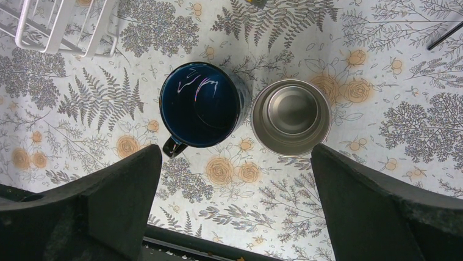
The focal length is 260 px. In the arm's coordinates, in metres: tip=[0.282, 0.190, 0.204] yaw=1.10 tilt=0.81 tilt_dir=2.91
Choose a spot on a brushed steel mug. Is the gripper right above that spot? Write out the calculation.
Brushed steel mug: pixel (291, 113)
Spot straight below the gripper: (274, 116)
Error right in the image ≈ 0.021 m
Error up in the image ≈ 0.004 m
Image right, in the arm's axes = (cos(yaw), sin(yaw)) = (cos(1.10), sin(1.10)) = (0.454, 0.891)
Image up, in the arm's axes = (-sin(yaw), cos(yaw)) = (-0.891, 0.454)
Move = error right * image right + error up * image up = 0.021 * (0.454, 0.891) + 0.004 * (-0.891, 0.454) = (0.006, 0.021) m
Target = tip + move = (0.282, 0.190) + (0.006, 0.021) = (0.288, 0.211) m
Length of the move = sqrt(0.006^2 + 0.021^2) = 0.022 m
Lined up (within 0.02 m)? 0.022 >= 0.02, so no
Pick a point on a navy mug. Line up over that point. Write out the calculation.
Navy mug: pixel (205, 96)
Spot straight below the gripper: (274, 116)
Error right in the image ≈ -0.091 m
Error up in the image ≈ 0.027 m
Image right, in the arm's axes = (cos(yaw), sin(yaw)) = (cos(1.10), sin(1.10)) = (0.454, 0.891)
Image up, in the arm's axes = (-sin(yaw), cos(yaw)) = (-0.891, 0.454)
Move = error right * image right + error up * image up = -0.091 * (0.454, 0.891) + 0.027 * (-0.891, 0.454) = (-0.065, -0.069) m
Target = tip + move = (0.282, 0.190) + (-0.065, -0.069) = (0.217, 0.121) m
Length of the move = sqrt((-0.065)^2 + (-0.069)^2) = 0.095 m
Lined up before moving (within 0.02 m)? 0.095 >= 0.02, so no
